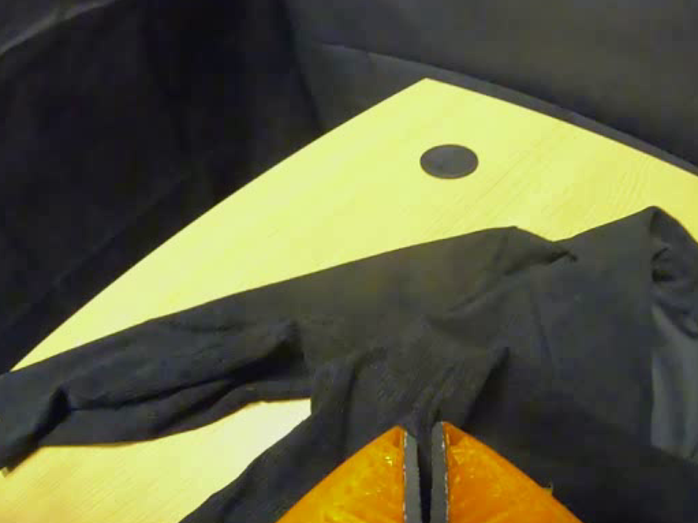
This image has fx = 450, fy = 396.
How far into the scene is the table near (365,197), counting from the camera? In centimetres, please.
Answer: 38.4 centimetres
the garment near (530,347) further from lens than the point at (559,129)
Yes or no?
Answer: No
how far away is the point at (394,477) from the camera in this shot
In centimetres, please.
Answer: 10.7 centimetres
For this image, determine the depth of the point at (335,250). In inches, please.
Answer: 13.4 inches
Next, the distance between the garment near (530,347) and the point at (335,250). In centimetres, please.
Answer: 16.6 centimetres
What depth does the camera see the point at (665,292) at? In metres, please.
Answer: 0.250 metres
